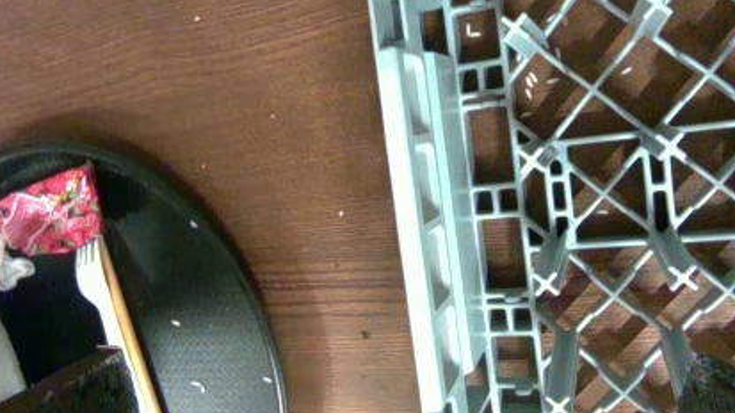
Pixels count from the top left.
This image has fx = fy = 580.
Estimate the camera's range to the spot at pixel (552,282). Report lengths in cm.
=> around 30 cm
Estimate the camera's range to the spot at pixel (477,264). Report lengths in cm.
=> around 32 cm
The spot at pixel (32,86) nearer to the lens than the spot at pixel (694,143)?
=> no
How far back is the spot at pixel (376,303) relative to the spot at pixel (429,24), as seen by the camera? Report lengths in cm.
=> around 6 cm
In this picture, how far from the camera is the spot at pixel (145,132)? Report lengths in cm.
=> around 42 cm
Estimate how far the spot at pixel (694,143) lies from the spot at pixel (145,132) in the physical scene. Report lengths in cm.
=> around 35 cm
